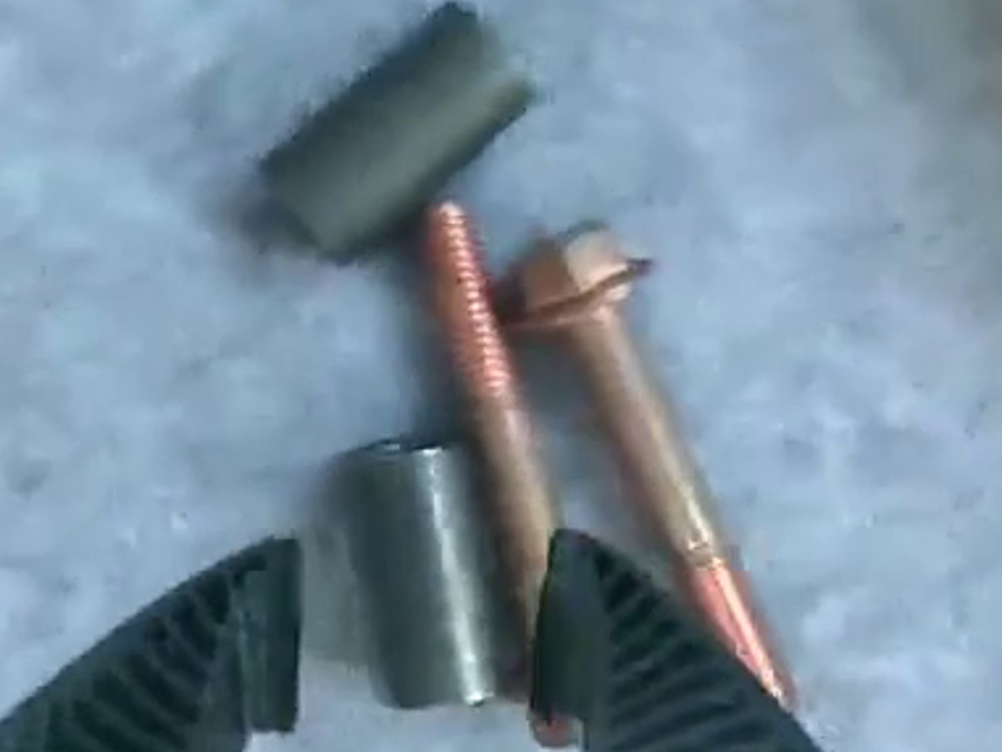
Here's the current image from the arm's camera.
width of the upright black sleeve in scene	2.0 cm.
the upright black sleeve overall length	3.6 cm.
